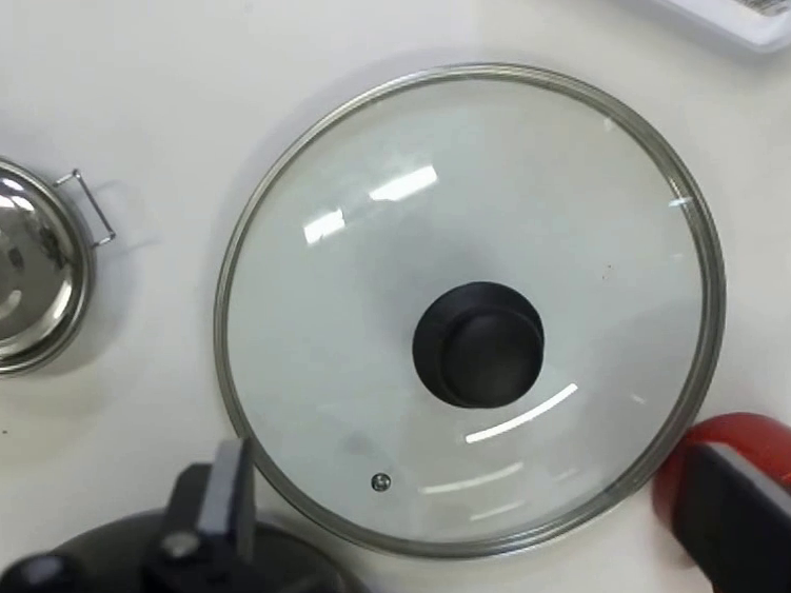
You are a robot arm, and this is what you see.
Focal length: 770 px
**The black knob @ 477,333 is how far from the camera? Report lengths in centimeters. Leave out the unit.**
34

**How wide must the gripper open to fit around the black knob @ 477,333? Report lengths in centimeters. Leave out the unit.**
6

